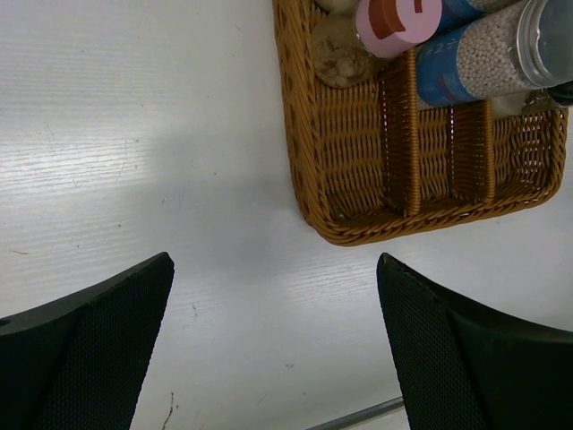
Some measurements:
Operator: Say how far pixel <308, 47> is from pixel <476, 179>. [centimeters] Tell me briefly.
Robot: Straight-line distance, pixel <308, 47> to pixel <476, 179>: 21.4 centimeters.
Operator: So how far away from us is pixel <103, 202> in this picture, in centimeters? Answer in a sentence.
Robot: Pixel <103, 202> appears at a camera distance of 28.7 centimeters.
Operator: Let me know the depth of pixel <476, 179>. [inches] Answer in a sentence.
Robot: Relative to the camera, pixel <476, 179> sits at a depth of 13.8 inches.
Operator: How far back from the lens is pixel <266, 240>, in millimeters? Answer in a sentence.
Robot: The range from the camera to pixel <266, 240> is 339 millimeters.
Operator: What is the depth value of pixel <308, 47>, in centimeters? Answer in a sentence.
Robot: The camera is separated from pixel <308, 47> by 26.4 centimeters.
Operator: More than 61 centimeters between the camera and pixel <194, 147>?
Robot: no
